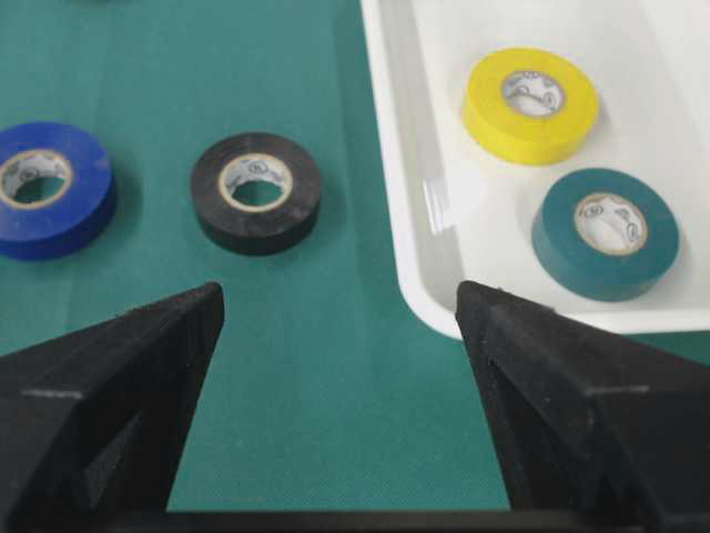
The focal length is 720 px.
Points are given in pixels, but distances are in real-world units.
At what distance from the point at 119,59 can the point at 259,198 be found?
5.10 inches

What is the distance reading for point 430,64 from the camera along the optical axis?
0.434 meters

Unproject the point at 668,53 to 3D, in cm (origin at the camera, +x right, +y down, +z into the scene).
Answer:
(20.0, -14.0, 45.2)

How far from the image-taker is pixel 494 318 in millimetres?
127

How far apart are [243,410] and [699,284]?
239mm

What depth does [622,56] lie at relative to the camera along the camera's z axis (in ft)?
1.477

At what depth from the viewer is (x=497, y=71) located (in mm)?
408

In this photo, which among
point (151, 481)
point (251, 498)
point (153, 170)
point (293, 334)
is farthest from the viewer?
point (153, 170)

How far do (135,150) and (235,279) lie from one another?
0.098 metres

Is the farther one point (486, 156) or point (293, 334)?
point (486, 156)

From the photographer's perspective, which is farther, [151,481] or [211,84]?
[211,84]

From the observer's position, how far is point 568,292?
0.361 m

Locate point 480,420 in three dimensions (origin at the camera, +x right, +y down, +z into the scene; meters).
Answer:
(0.059, 0.066, 0.327)

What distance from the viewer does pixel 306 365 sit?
0.334m

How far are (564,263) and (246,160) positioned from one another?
16.8cm

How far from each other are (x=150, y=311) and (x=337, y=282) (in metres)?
0.231

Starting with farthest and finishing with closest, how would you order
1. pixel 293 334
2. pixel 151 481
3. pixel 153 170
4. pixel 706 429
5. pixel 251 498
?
1. pixel 153 170
2. pixel 293 334
3. pixel 251 498
4. pixel 151 481
5. pixel 706 429

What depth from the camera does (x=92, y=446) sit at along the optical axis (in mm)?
94

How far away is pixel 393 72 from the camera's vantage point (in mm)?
384

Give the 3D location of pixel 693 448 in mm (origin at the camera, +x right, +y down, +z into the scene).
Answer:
(38, 19, 79)

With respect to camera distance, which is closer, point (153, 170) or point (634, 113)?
point (153, 170)

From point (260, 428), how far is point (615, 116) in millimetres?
275

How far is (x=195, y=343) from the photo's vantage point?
136 millimetres
